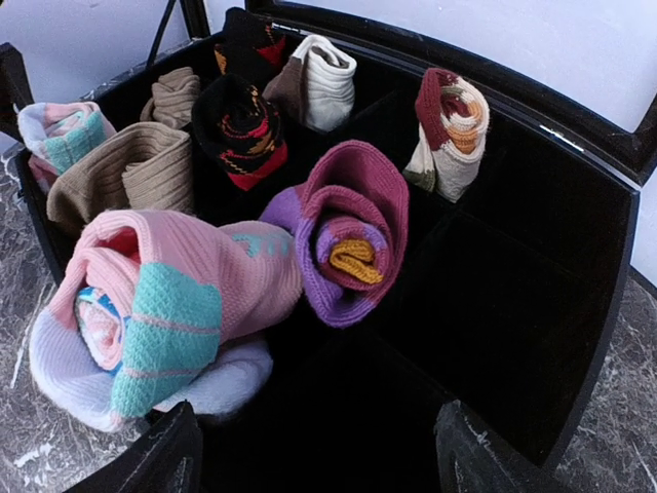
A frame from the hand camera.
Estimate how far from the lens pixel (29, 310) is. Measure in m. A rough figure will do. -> Roughly 0.20 meters
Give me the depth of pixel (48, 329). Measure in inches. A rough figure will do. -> Roughly 3 inches
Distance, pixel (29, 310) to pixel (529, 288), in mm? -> Roughly 332 millimeters
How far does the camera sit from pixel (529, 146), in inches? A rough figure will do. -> Roughly 7 inches
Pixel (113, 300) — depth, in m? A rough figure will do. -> Roughly 0.09 meters
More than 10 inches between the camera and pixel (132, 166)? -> No
